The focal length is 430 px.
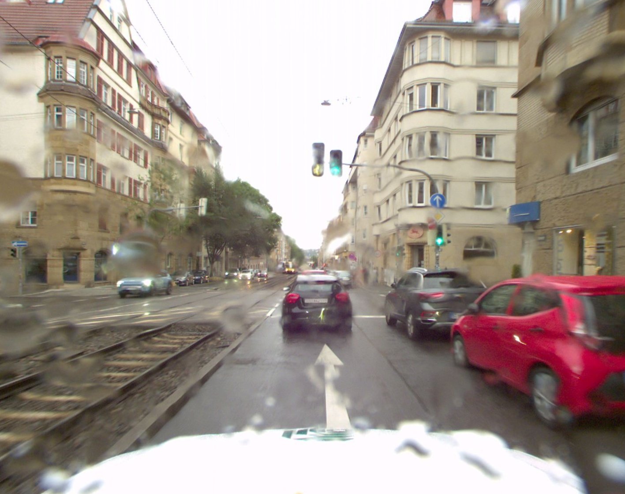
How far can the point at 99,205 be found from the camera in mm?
32612

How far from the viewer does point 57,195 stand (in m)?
28.9

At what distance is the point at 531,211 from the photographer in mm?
12947

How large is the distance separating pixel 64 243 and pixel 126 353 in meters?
25.2

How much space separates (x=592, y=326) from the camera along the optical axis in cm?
394

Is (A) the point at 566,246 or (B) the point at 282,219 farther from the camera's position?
(B) the point at 282,219

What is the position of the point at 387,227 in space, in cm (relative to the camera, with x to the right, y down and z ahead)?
(674, -167, 3835)

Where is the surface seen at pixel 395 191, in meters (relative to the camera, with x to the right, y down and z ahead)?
(6.79, -4.48, 35.42)

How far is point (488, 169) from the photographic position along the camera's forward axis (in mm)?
29372

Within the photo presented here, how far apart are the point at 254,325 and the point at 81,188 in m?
24.1

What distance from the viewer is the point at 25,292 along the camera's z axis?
25217 mm

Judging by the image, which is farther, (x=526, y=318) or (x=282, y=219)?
(x=282, y=219)

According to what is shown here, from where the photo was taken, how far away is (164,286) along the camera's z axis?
2498 cm

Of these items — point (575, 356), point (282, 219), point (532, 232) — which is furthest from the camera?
point (282, 219)

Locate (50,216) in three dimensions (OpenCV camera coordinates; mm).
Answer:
(-17984, -2018, 29354)

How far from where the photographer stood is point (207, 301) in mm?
19549

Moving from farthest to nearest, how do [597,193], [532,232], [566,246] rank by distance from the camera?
[532,232] > [566,246] > [597,193]

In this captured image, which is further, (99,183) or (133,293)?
(99,183)

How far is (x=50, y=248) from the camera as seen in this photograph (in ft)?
96.3

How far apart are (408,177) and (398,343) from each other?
74.0 feet

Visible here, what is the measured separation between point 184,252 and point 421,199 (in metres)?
32.0

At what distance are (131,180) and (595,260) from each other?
36337 millimetres

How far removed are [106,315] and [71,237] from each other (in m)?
19.5
